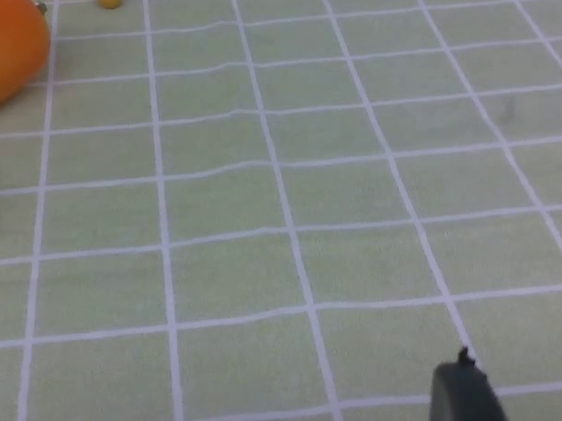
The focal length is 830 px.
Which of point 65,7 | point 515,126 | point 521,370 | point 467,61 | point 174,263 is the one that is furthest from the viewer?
point 65,7

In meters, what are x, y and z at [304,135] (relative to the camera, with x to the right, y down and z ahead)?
(0.010, -0.033, 0.367)

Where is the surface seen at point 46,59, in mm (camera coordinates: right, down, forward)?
(-109, -71, 384)

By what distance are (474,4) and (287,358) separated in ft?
0.837

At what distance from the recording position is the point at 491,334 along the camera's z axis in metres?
0.282

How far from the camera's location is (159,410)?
260mm

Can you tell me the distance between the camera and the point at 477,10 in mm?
444

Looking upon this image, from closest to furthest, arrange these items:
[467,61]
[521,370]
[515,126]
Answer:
[521,370]
[515,126]
[467,61]

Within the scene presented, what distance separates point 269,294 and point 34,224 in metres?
0.101

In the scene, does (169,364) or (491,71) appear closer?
(169,364)

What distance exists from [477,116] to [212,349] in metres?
0.171

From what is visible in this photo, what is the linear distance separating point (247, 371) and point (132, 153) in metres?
0.129

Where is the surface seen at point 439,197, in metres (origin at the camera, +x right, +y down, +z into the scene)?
(0.062, -0.005, 0.334)

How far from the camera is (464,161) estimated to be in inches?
13.83

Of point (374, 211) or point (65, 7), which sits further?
point (65, 7)

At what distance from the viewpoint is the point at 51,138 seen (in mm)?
368

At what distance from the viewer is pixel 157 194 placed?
338mm

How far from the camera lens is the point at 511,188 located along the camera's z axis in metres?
0.338

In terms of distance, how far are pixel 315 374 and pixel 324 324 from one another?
0.072 feet

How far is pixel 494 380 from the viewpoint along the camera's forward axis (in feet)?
0.880

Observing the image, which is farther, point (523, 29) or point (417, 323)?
point (523, 29)

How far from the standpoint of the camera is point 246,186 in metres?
0.342

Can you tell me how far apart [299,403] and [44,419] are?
8.0 cm
